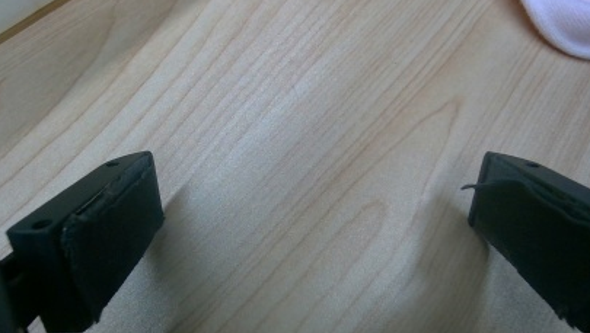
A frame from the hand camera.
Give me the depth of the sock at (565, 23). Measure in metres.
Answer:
0.121
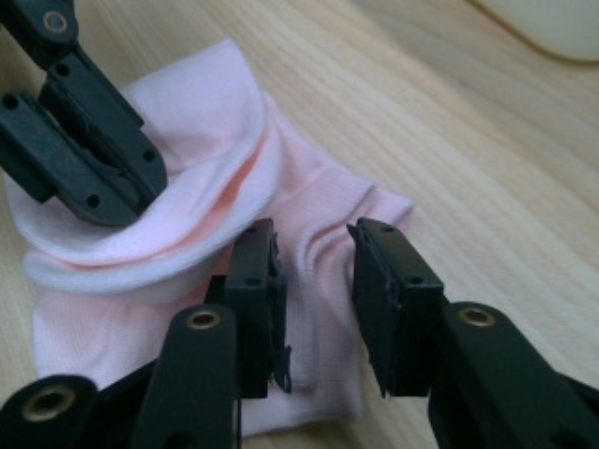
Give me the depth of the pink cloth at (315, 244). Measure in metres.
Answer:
0.097
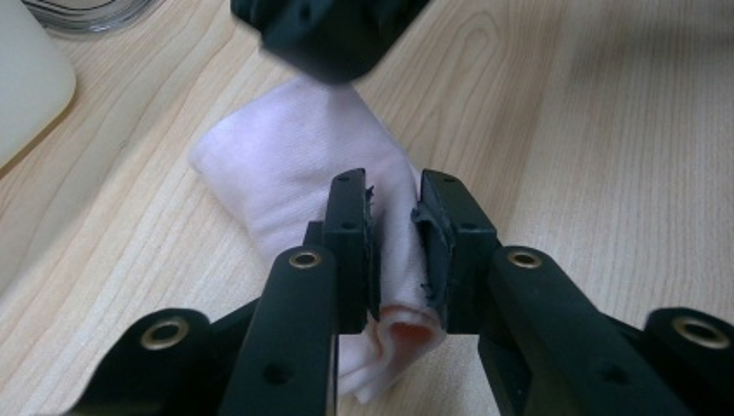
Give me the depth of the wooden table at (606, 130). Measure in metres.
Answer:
0.146
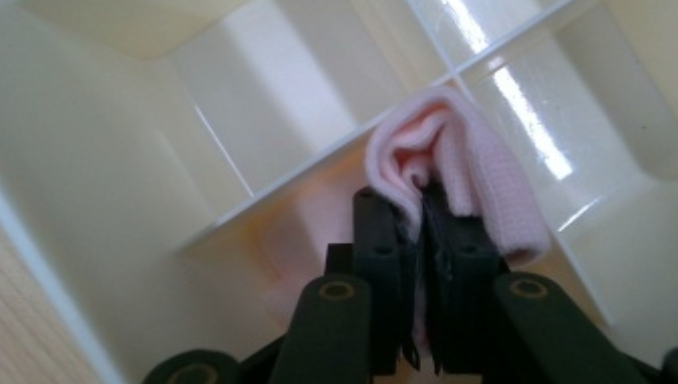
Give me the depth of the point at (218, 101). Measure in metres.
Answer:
0.132
